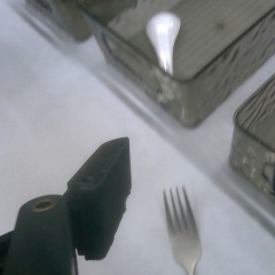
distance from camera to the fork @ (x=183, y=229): 0.207 m
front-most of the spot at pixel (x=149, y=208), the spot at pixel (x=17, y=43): The spot at pixel (x=149, y=208)
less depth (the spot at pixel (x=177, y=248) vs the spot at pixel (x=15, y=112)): The spot at pixel (x=177, y=248)
